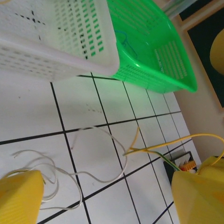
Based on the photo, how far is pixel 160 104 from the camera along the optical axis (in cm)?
55.2

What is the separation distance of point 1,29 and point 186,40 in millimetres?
697

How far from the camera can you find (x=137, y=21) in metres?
0.549

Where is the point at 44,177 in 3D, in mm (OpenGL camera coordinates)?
(-85, -83, -229)

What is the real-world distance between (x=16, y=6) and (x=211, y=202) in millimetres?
351

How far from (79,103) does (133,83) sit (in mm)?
180

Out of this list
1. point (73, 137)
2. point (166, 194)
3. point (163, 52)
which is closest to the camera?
point (73, 137)

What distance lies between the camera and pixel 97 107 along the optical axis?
34.8 centimetres

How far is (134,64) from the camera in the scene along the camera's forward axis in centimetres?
31.3

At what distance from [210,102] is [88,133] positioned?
525 mm

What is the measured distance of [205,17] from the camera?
655 millimetres

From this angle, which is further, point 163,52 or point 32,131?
point 163,52

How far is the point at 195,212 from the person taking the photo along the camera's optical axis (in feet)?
0.240

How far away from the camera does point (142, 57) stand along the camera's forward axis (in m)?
0.568

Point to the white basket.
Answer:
(49,42)

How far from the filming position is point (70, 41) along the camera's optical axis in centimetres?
29.5

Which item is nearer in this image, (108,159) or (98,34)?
(98,34)

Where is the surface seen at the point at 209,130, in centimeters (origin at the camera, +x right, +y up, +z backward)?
(34.5, -6.7, -66.3)
